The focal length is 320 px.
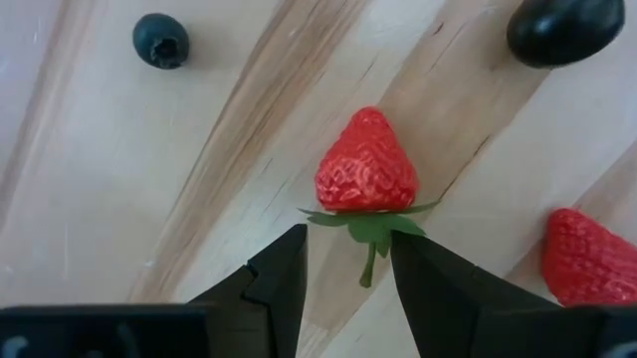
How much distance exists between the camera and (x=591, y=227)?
118mm

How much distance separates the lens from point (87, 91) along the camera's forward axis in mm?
125

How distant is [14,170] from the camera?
0.442ft

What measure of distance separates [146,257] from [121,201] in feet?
0.099

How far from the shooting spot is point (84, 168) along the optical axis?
0.137m

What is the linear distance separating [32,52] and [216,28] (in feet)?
0.226

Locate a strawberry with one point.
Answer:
(366, 164)

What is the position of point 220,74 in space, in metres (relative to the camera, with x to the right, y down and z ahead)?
(-0.039, -0.042, 0.125)

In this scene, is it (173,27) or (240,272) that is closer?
(240,272)

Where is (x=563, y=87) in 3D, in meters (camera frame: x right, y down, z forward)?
(0.087, -0.034, 0.114)

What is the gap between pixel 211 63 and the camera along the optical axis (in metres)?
0.124

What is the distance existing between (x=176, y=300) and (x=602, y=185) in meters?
0.197

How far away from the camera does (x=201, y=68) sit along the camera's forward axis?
0.124 meters

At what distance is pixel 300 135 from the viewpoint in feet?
0.425

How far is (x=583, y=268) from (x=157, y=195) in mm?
172

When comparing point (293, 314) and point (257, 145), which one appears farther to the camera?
point (257, 145)

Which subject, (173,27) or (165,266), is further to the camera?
(165,266)

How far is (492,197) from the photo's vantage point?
0.130 m
